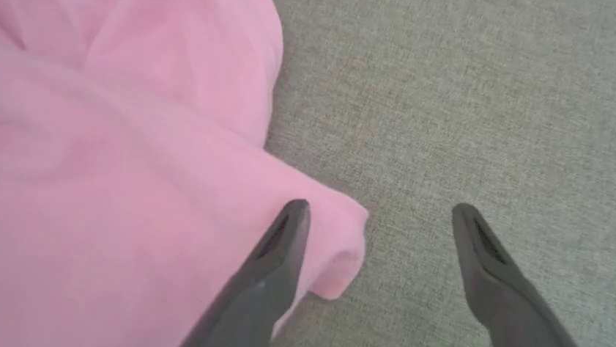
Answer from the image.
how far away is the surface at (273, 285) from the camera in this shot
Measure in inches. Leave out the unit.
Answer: 3.2
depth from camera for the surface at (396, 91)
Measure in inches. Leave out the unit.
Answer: 6.0
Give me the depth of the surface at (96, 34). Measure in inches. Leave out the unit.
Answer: 5.6
